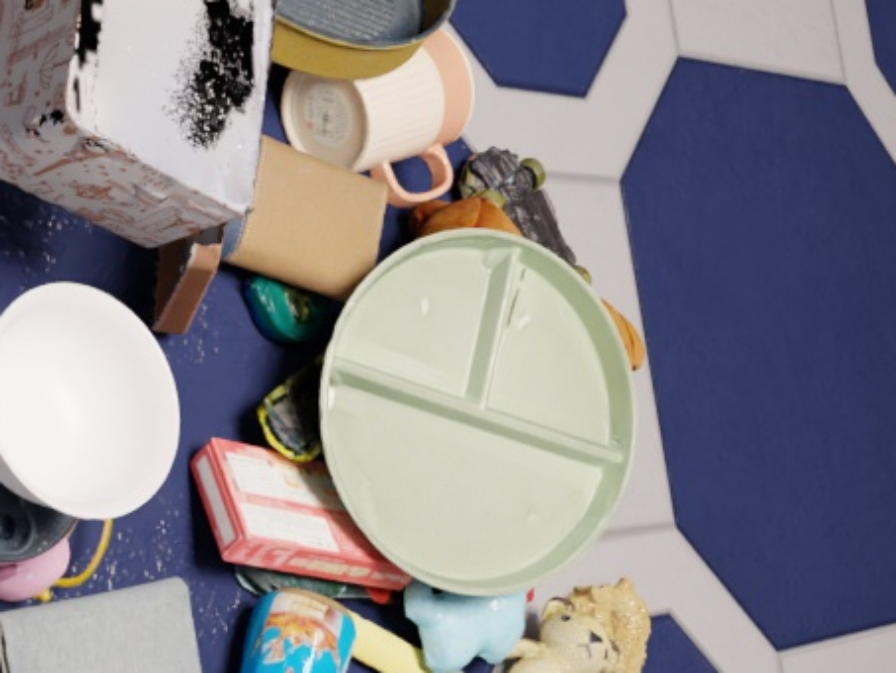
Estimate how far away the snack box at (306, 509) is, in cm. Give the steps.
Edge pixels: (191, 457), (408, 583)
Physical size ≈ 15.4 cm
Size in the image = √((408 - 191)² + (583 - 457)²) = 251 px
Focal length ≈ 1810 px
Depth = focal length · physical size / size in the image = 1810 · 15.4 / 251 = 111.1 cm
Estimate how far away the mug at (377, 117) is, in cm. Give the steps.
Edge pixels: (279, 111), (472, 111)
Physical size ≈ 12.6 cm
Size in the image = 472 - 279 = 193 px
Depth = focal length · physical size / size in the image = 1810 · 12.6 / 193 = 118.2 cm
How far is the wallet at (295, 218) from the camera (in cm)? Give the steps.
Edge pixels: (247, 213), (378, 258)
Physical size ≈ 8.7 cm
Size in the image = √((378 - 247)² + (258 - 213)²) = 139 px
Depth = focal length · physical size / size in the image = 1810 · 8.7 / 139 = 113.3 cm
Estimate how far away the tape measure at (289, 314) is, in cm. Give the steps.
Edge pixels: (242, 292), (331, 322)
Physical size ≈ 5.9 cm
Size in the image = √((331 - 242)² + (322 - 292)²) = 94 px
Depth = focal length · physical size / size in the image = 1810 · 5.9 / 94 = 113.6 cm
